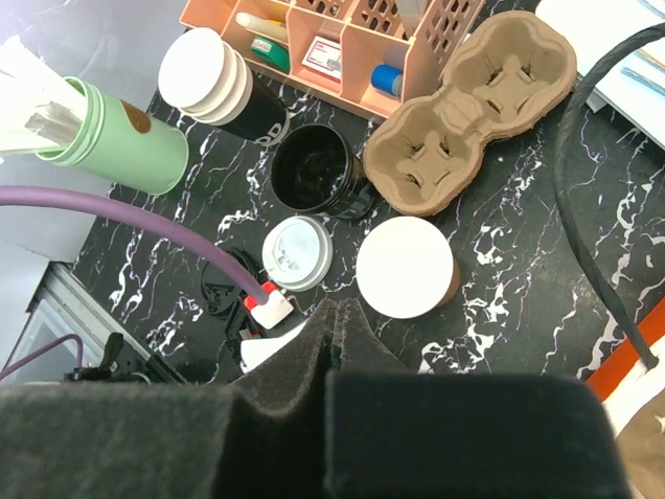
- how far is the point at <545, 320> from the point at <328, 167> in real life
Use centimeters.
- 27.4 cm
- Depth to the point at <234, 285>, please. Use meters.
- 0.565 m
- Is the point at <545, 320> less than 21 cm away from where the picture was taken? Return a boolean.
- False
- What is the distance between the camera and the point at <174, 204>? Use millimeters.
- 667 mm
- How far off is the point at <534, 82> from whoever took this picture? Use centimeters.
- 43.2 cm
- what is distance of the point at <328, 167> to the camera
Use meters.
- 0.507 m
